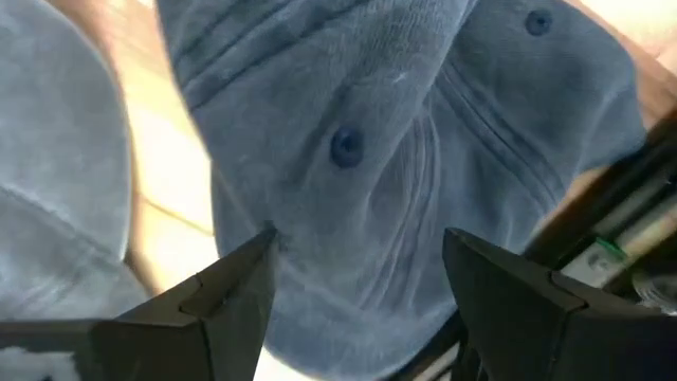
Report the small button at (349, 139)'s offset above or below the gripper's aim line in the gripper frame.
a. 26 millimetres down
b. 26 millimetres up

b. 26 millimetres up

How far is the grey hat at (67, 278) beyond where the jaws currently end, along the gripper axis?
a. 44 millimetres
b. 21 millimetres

a. 44 millimetres

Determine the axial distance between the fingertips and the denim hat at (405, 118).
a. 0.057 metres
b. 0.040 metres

b. 0.040 metres

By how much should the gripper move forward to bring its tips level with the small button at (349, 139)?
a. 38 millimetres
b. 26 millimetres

a. 38 millimetres

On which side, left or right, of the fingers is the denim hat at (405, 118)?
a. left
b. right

b. right

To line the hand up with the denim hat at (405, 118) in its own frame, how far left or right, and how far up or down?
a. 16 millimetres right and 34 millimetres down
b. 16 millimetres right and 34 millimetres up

b. 16 millimetres right and 34 millimetres up

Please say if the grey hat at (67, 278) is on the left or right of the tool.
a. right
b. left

b. left

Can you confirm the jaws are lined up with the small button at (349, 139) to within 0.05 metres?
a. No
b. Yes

b. Yes

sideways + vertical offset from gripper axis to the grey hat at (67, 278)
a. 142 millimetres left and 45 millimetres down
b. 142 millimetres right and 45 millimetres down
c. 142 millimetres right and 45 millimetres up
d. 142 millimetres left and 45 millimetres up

a. 142 millimetres left and 45 millimetres down

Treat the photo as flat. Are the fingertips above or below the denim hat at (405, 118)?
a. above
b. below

b. below

